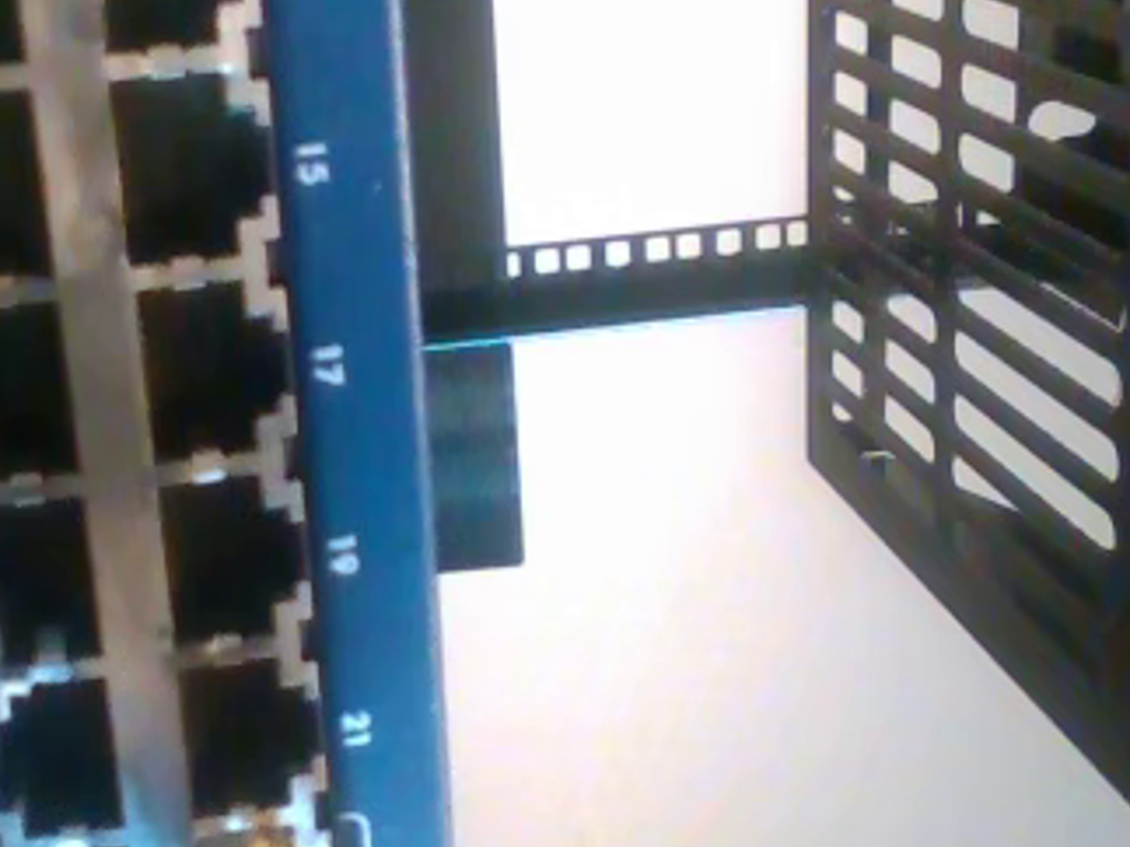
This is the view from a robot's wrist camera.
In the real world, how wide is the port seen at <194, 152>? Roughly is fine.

1 centimetre.

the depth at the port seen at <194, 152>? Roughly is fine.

14 centimetres.

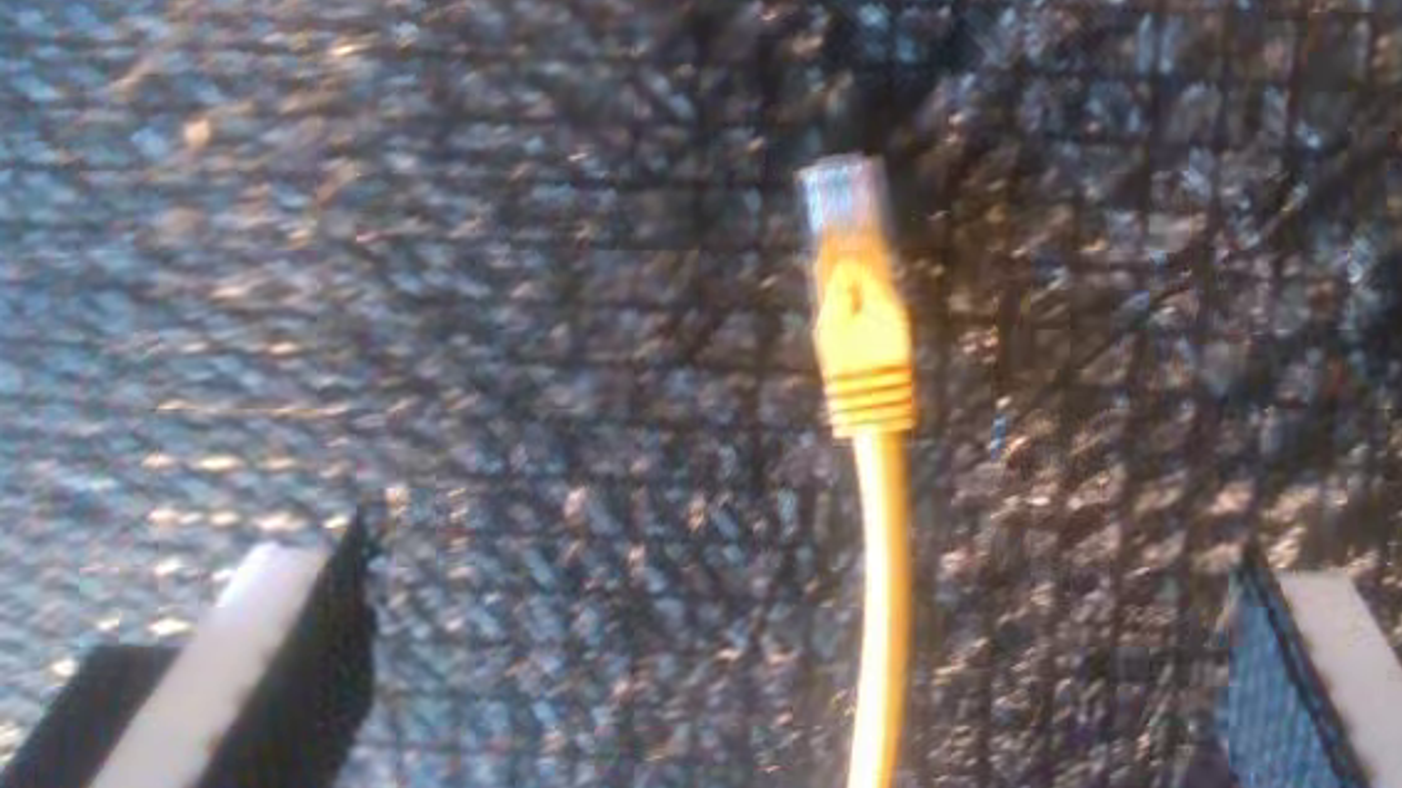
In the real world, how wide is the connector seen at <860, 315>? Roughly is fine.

1 centimetre.

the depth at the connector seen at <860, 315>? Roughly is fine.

20 centimetres.

